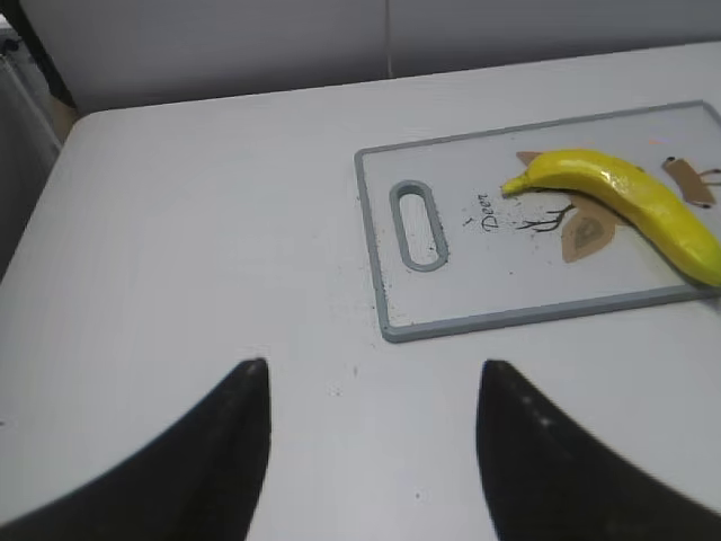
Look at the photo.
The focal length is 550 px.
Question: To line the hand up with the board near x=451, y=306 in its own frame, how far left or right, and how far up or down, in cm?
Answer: right 6.5 cm, down 12.0 cm

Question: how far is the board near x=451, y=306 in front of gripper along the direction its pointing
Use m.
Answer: 0.296 m

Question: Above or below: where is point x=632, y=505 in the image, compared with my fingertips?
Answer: below

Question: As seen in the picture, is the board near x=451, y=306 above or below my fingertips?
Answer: above

